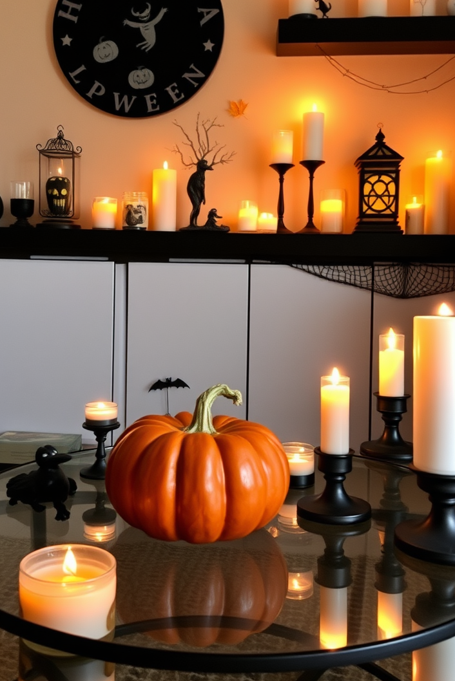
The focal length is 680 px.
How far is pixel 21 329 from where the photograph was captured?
7.91ft

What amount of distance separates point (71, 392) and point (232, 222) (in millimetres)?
929

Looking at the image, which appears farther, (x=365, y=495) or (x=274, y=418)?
(x=274, y=418)

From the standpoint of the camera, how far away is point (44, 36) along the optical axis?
2706 mm

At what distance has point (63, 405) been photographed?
2426 mm

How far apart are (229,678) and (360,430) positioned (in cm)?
135

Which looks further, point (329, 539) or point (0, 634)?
point (0, 634)

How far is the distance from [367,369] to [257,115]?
1113 millimetres

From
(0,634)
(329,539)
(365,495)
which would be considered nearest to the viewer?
(329,539)

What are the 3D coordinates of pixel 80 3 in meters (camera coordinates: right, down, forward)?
(-0.60, -1.37, 2.66)

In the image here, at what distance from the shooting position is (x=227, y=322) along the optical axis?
2382 millimetres

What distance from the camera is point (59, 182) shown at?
8.61 feet

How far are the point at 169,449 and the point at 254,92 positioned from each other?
86.4 inches

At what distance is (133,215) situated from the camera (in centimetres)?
261

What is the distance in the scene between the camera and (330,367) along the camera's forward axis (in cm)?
234

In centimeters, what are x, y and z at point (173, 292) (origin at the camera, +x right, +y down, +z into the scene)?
(-19, -17, 239)

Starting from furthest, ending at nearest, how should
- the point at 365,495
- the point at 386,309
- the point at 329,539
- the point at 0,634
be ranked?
the point at 386,309, the point at 0,634, the point at 365,495, the point at 329,539

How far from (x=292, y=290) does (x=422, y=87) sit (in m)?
1.01

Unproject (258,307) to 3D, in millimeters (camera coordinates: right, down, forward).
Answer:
(107, -115, 2372)

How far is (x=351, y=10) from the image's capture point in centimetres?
261

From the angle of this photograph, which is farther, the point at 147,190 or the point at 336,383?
the point at 147,190

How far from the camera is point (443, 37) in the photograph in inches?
94.6

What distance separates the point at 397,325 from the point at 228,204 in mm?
845
